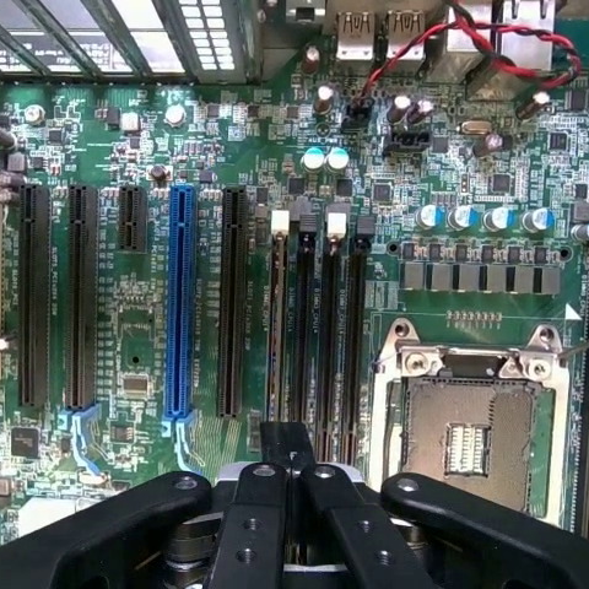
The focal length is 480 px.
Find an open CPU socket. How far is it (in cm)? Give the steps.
Location: (468, 431)
Edges: (372, 411), (565, 426)
Span in pixels = √((565 − 372)² + (426 − 411)²) = 194 px
Real span ≈ 7.7 cm
Distance = focal length × real span ÷ span in pixels = 480 × 7.7 ÷ 194 = 19.1 cm
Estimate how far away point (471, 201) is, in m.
0.189
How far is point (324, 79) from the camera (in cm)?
19.0
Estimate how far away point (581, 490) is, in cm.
19.1
